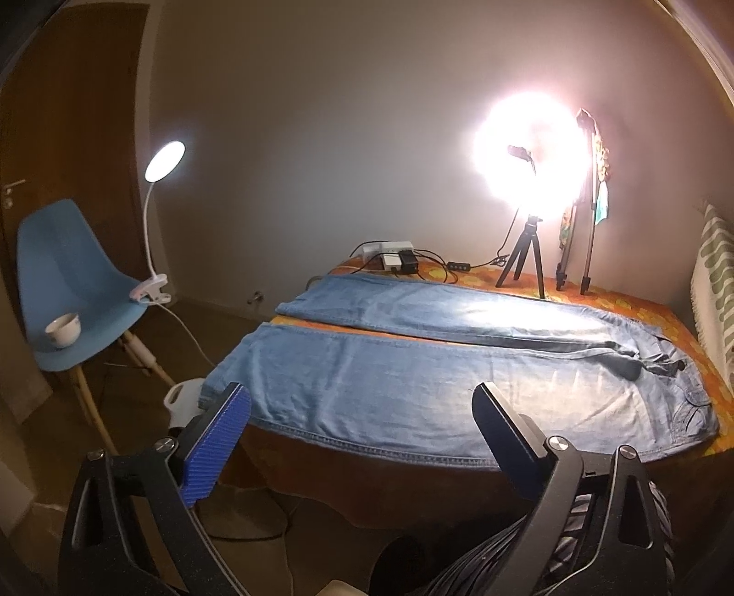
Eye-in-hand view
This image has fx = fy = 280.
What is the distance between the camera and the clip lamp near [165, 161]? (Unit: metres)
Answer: I'd estimate 0.391 metres.
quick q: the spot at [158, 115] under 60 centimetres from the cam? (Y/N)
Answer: N
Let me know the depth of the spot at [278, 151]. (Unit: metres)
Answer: Somewhere near 0.786 metres.
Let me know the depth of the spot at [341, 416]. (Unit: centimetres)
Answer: Somewhere near 31.6 centimetres.
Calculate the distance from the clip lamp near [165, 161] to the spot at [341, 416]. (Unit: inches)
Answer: Estimated: 21.6 inches.
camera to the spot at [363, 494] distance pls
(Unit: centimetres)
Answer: I'd say 32.8 centimetres.
